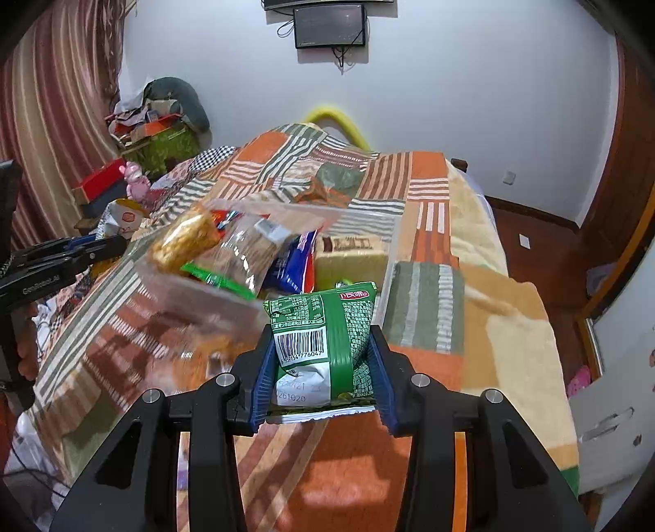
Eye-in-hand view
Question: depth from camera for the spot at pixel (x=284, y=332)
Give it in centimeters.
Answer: 10.1 cm.

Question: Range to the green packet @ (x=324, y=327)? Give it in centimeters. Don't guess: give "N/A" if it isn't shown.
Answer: 10.1 cm.

